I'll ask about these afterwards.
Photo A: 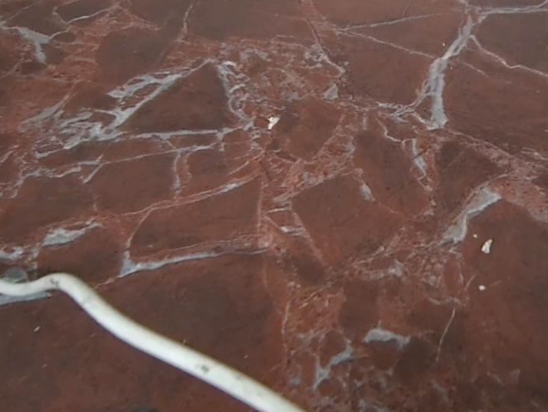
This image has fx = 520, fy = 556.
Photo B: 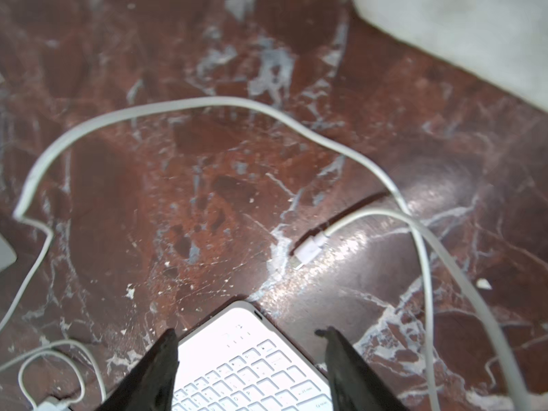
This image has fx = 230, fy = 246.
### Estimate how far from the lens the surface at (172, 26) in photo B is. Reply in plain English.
Depth: 113 mm.

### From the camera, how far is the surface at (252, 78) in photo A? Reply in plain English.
Its depth is about 245 mm.

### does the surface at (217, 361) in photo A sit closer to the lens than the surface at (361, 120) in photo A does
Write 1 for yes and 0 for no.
1

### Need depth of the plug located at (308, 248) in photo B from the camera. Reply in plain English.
Around 144 mm.

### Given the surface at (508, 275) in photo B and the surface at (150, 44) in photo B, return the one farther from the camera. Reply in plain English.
That's the surface at (508, 275) in photo B.

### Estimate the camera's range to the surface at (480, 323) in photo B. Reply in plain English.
Roughly 152 mm.

